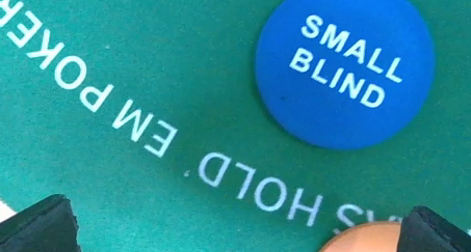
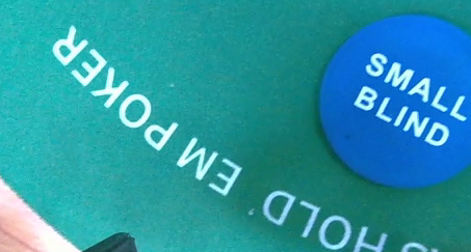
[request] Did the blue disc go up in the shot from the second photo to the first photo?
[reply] Yes
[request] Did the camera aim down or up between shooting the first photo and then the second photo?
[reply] Up
